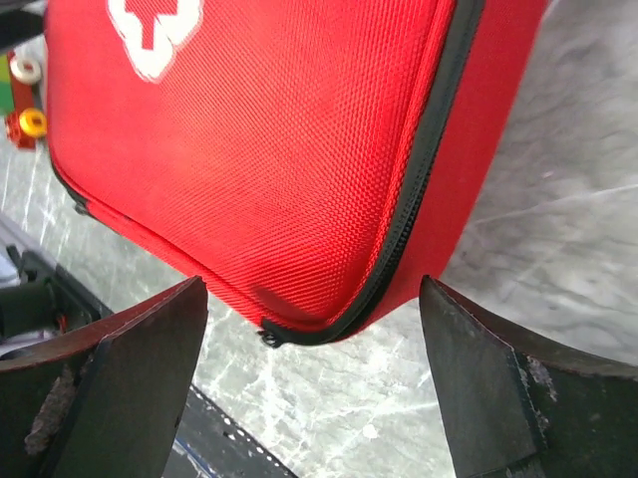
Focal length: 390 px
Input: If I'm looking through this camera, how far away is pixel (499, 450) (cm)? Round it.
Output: Roughly 8 centimetres.
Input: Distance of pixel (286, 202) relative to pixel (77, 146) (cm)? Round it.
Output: Estimated: 17 centimetres.
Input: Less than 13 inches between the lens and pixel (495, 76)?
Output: Yep.
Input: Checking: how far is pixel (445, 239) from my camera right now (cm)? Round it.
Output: Roughly 17 centimetres from the viewpoint.
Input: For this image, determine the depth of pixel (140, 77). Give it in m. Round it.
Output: The depth is 0.18 metres.
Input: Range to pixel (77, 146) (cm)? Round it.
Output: Around 23 centimetres.
